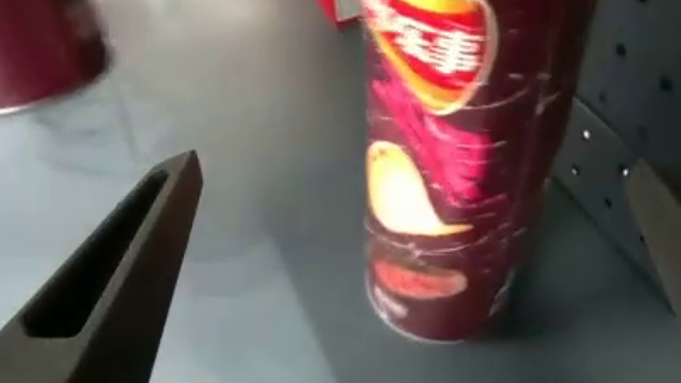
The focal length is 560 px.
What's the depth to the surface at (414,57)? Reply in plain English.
The surface at (414,57) sits 13.3 centimeters from the camera.
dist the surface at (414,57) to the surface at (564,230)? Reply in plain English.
A string stretched from the surface at (414,57) to the surface at (564,230) would measure 19.1 centimeters.
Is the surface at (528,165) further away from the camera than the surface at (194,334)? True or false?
False
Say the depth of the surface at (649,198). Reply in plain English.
The z-distance from the camera to the surface at (649,198) is 11.0 centimeters.
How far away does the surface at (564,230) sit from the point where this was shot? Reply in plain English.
The distance between the lens and the surface at (564,230) is 28.6 centimeters.
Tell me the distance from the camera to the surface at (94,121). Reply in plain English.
The distance from the camera to the surface at (94,121) is 36.5 centimeters.
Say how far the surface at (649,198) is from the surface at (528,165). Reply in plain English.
The segment joining the surface at (649,198) and the surface at (528,165) has a length of 4.8 centimeters.
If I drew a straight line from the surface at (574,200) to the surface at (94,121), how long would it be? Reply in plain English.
The distance separating the surface at (574,200) and the surface at (94,121) is roughly 29.5 centimeters.
